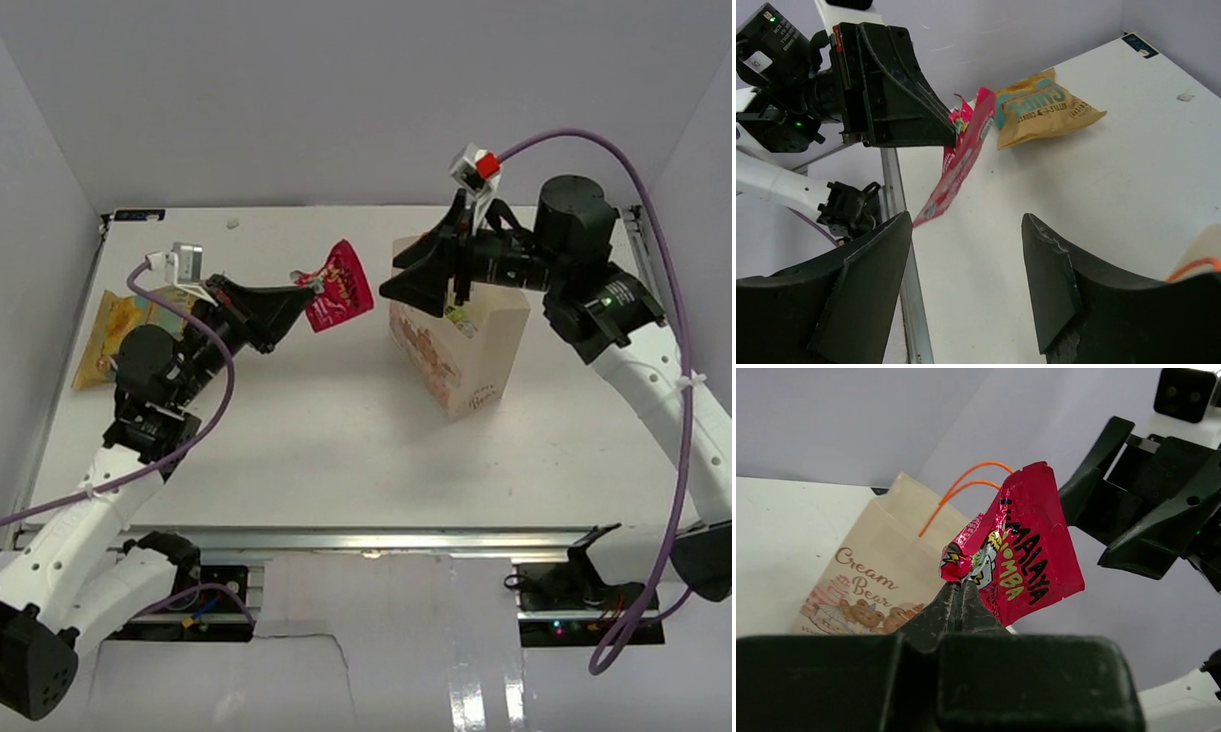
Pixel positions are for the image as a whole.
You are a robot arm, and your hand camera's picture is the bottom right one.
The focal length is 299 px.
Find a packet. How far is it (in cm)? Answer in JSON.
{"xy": [1028, 557], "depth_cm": 16.3}
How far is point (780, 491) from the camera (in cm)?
61.8
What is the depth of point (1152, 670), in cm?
73.2
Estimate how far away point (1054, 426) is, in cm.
75.9
